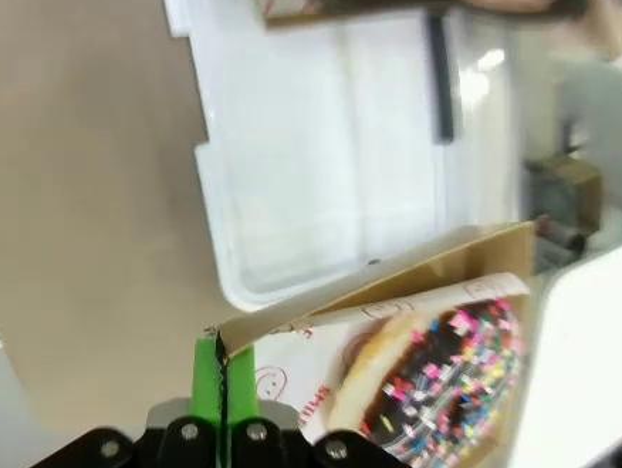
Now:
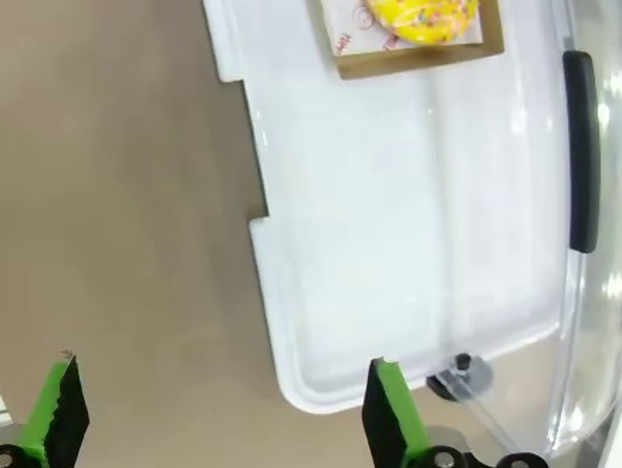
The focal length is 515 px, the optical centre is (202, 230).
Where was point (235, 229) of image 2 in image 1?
[181, 153]
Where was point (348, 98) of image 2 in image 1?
[274, 48]
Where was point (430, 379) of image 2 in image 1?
hidden
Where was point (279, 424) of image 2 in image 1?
hidden
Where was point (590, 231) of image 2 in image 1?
[448, 127]
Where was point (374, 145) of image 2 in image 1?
[294, 87]
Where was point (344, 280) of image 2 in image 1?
[273, 197]
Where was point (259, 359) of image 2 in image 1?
[205, 266]
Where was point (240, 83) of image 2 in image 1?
[186, 36]
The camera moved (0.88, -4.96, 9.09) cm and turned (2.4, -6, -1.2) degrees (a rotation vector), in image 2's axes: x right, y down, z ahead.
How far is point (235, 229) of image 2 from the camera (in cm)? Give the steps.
Match in image 1: (181, 153)
Lens distortion: small
Without the rotation = (181, 153) rotated by (-2.4, 6, 1.2) degrees = (236, 175)
Shift in y = 175 - 229 = -54 px
Pixels from centre = 175 - 230 = -55 px
Depth = (focal length * move down - pixels from centre * move ahead) / shift = (515 * (-4.96) - (-55) * 9.09) / (-54) = (-2554.4 - (-499.95)) / (-54) = -2054.45 / (-54) = 38.0 cm
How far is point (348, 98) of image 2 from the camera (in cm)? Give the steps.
Match in image 1: (274, 48)
Lens distortion: too large to triangulate
Estimated depth ≈ 36.0 cm
